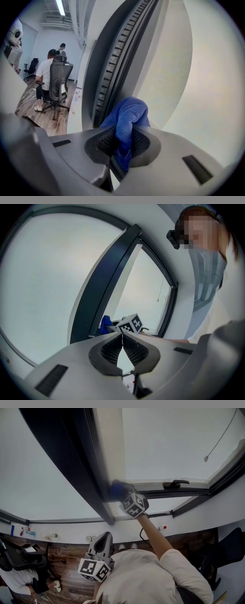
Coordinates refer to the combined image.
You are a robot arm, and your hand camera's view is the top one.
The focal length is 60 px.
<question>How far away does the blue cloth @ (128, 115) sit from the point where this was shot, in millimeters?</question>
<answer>The camera is 92 millimeters from the blue cloth @ (128, 115).</answer>
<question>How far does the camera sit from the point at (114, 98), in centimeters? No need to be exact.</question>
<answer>It's about 12 centimeters away.</answer>
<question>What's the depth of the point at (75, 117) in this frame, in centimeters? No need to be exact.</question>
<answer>Maybe 87 centimeters.</answer>
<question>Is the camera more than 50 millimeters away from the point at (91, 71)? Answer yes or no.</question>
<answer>yes</answer>
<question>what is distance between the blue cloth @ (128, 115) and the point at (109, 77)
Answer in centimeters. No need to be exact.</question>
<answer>It's about 7 centimeters.</answer>
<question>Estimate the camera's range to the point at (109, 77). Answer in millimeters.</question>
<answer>The depth is 99 millimeters.</answer>
